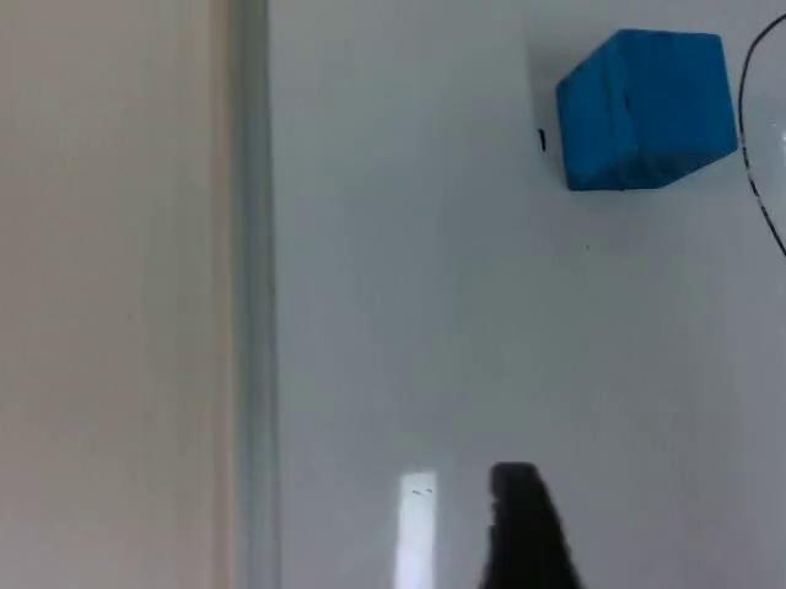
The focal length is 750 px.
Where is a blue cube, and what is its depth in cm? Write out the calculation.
Pixel: (645, 107)
Edges: (560, 117), (730, 98)
Size in the image = sqrt((730 - 560)^2 + (117 - 98)^2) = 171 px
Physical size ≈ 7.1 cm
Depth = focal length * physical size / size in the image = 750 * 7.1 / 171 = 31.1 cm
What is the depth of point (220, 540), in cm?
27.1
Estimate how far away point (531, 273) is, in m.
0.331
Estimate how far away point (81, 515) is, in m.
0.258
